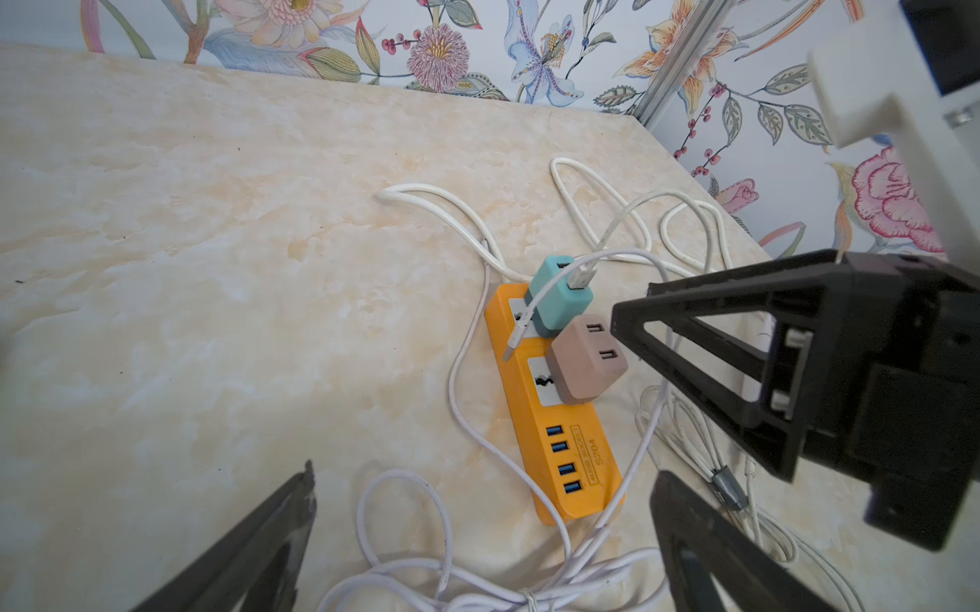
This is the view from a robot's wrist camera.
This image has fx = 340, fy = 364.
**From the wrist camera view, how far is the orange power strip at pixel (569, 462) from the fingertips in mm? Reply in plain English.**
The gap is 127 millimeters.

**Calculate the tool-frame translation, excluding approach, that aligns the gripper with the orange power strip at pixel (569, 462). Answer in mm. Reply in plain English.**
Shift 50 millimeters right and 86 millimeters down.

